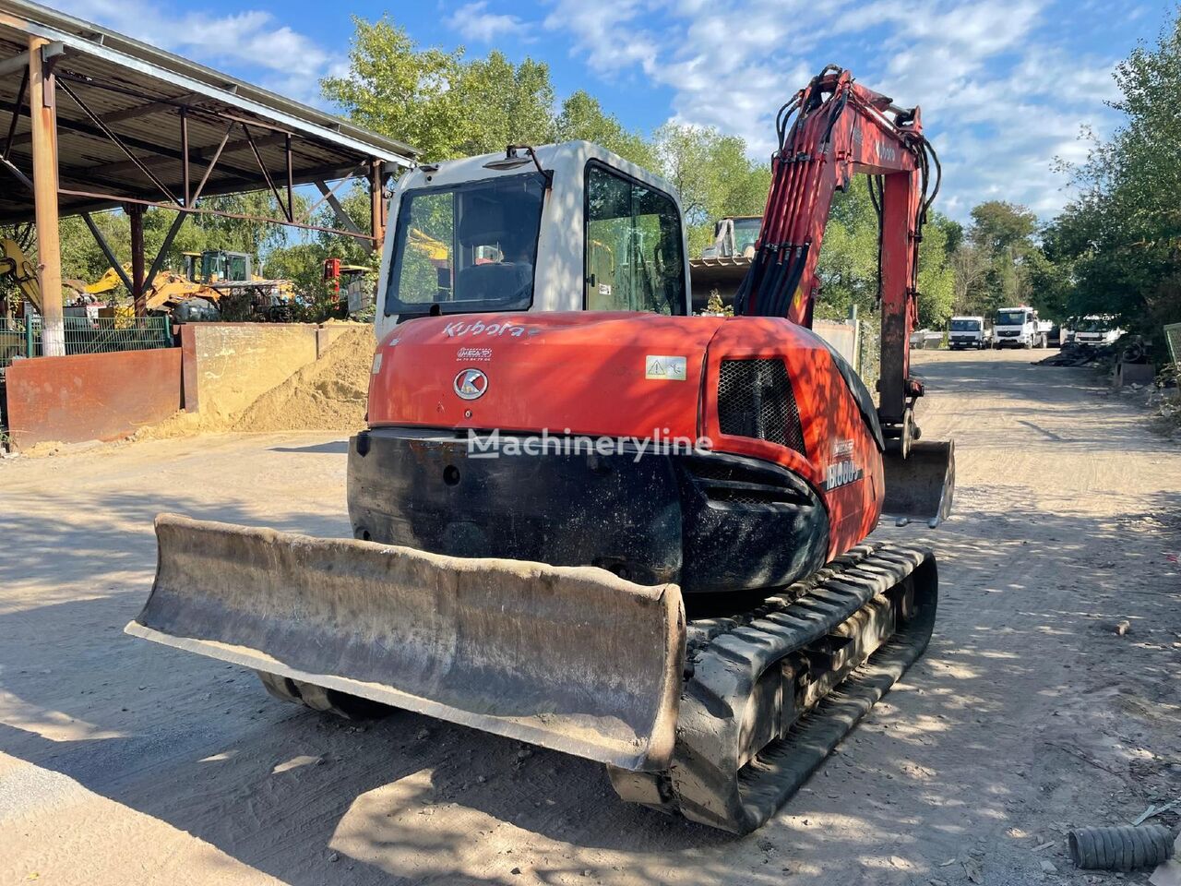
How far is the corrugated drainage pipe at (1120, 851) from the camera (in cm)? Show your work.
Opposite edges: (1069, 851), (1173, 846)
Real size ~ 34.2 cm
Size in pixels = sqrt((1173 - 1069)**2 + (851 - 846)**2) = 104 px
Focal length ~ 920 px
Depth = focal length * real size / size in pixels = 920 * 34.2 / 104 = 302.5 cm
